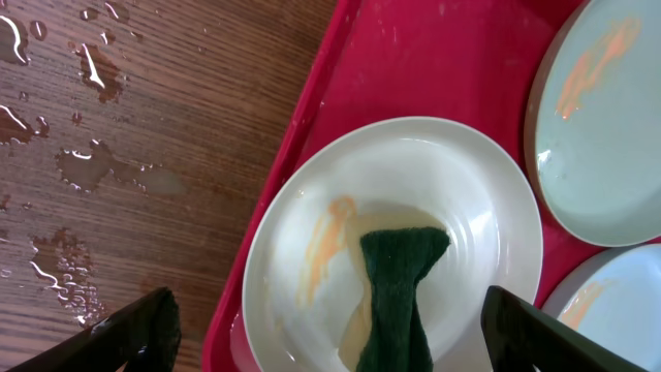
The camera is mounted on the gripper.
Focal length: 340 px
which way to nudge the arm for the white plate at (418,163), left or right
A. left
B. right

B.

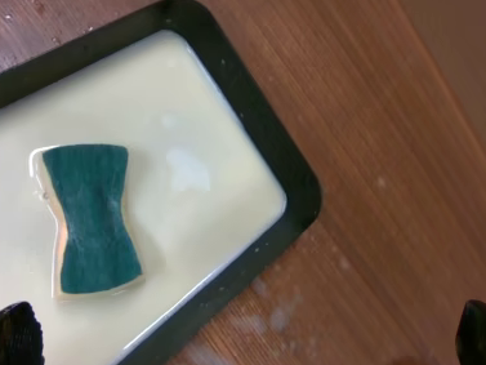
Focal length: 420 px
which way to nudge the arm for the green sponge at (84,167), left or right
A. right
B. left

B.

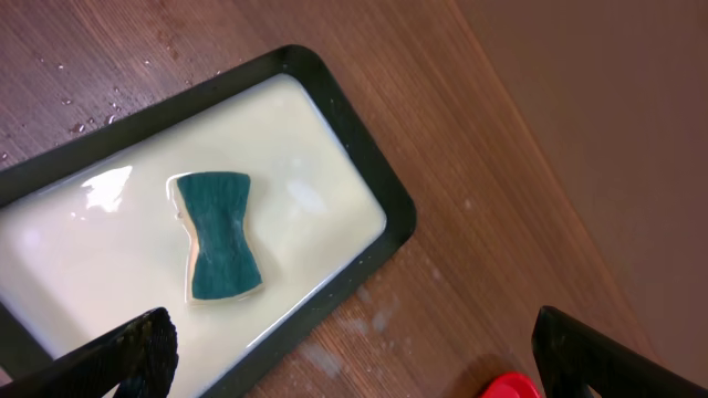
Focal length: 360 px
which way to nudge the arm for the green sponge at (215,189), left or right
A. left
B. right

A.

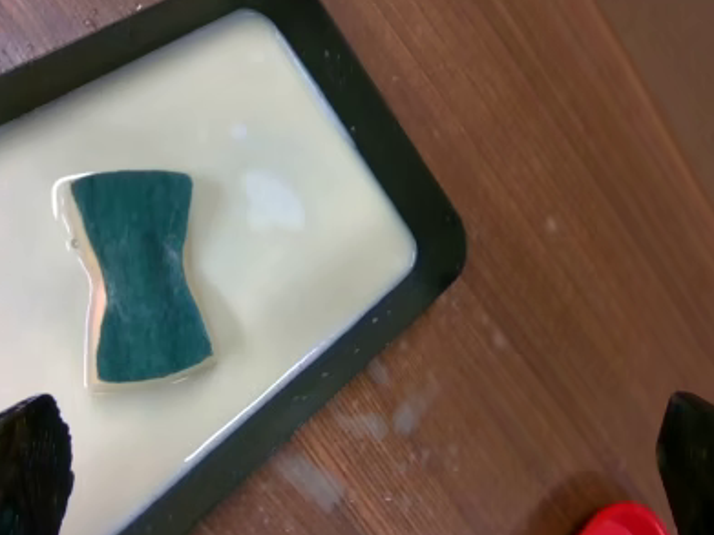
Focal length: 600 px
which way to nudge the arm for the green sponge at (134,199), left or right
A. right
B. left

B.

